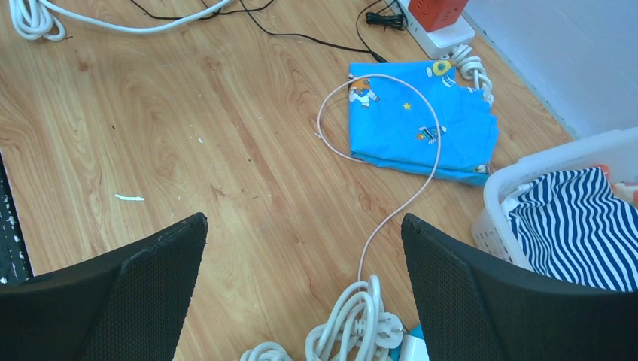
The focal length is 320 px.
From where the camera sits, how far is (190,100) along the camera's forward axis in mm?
436

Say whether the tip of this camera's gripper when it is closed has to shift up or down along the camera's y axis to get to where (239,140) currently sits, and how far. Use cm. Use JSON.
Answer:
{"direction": "up", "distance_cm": 7.0}

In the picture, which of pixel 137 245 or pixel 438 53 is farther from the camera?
pixel 438 53

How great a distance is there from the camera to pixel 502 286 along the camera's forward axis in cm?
6.9

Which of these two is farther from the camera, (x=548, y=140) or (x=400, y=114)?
(x=548, y=140)

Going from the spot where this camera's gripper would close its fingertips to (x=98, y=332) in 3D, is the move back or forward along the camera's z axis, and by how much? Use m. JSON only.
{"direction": "back", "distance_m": 0.073}

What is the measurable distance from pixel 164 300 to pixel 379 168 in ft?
1.158

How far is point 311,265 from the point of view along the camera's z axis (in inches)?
14.63

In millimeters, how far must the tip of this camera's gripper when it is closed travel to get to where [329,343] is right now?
217

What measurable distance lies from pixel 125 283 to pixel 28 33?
1.702 ft

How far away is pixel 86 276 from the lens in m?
0.076

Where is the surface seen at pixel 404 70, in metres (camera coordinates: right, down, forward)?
(0.124, -0.152, 0.454)

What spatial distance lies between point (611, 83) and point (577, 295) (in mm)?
559

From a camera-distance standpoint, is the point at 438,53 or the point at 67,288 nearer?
the point at 67,288

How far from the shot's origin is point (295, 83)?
18.36 inches

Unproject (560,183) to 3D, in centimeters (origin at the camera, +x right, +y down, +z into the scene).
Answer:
(27.4, 0.5, 36.0)

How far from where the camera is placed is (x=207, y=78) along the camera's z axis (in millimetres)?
452

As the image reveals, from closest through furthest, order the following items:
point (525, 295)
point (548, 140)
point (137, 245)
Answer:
1. point (525, 295)
2. point (137, 245)
3. point (548, 140)

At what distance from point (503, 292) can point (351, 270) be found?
318 mm

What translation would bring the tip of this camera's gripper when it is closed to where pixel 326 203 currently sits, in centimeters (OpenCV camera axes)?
(1.8, 1.1, 25.3)

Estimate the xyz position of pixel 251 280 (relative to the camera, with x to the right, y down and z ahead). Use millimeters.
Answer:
(-71, 113, 358)

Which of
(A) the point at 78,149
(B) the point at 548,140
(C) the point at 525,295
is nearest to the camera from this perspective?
(C) the point at 525,295

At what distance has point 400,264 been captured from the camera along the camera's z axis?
384mm

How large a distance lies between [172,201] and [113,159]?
0.093 m

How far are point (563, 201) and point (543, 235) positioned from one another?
0.151 ft

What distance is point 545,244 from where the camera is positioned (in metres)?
0.364

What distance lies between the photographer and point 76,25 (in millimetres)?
461
